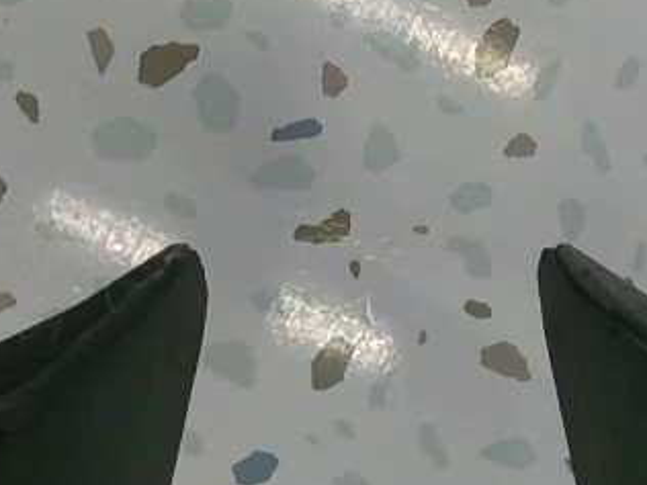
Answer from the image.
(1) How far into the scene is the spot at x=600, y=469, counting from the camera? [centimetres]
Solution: The spot at x=600, y=469 sits about 11.1 cm away.
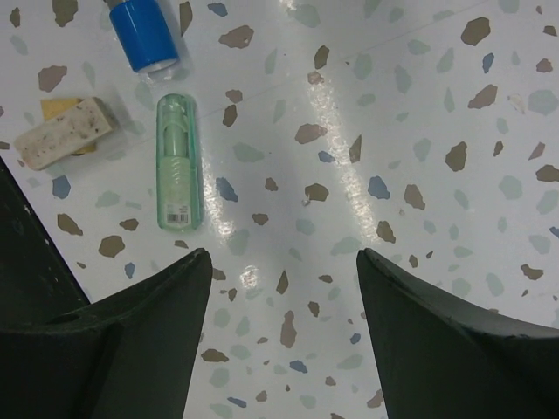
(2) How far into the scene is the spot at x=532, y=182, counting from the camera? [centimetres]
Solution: The spot at x=532, y=182 sits about 23.7 cm away.
